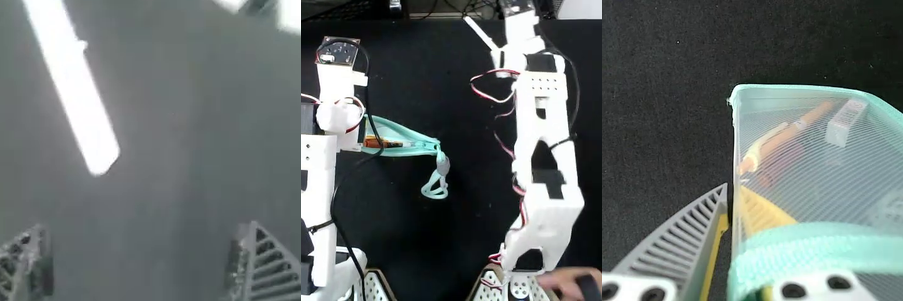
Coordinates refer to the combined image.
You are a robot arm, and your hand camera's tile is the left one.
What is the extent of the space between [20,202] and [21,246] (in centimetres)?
11.7

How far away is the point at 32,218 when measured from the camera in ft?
0.763

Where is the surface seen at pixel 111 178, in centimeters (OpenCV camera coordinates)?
(-2.0, 1.4, 25.0)

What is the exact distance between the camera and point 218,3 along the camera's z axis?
0.993ft

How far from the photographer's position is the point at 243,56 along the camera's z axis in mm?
297

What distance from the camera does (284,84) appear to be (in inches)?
11.74

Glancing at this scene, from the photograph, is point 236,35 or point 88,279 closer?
point 88,279

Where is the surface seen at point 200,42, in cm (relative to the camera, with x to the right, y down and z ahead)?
(2.8, -6.2, 29.1)

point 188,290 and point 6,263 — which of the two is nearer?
point 6,263

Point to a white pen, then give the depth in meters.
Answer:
(63, 53), 0.265 meters

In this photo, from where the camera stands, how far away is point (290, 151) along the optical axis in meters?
0.285

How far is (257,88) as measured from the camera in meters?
0.293

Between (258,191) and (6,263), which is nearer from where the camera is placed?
(6,263)

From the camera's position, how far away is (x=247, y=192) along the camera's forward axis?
26.9 cm

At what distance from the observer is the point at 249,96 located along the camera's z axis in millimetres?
289

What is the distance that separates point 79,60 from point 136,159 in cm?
6.2

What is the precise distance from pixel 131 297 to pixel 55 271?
39mm

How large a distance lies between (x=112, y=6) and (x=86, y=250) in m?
0.140
